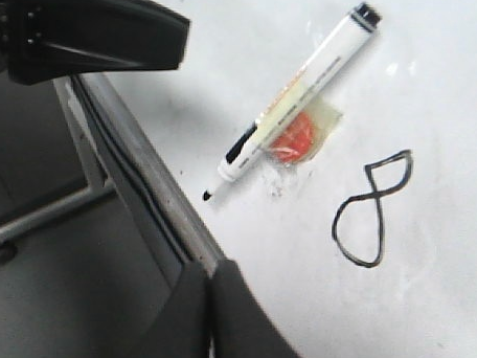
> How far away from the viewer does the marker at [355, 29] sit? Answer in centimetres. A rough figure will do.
roughly 25 centimetres
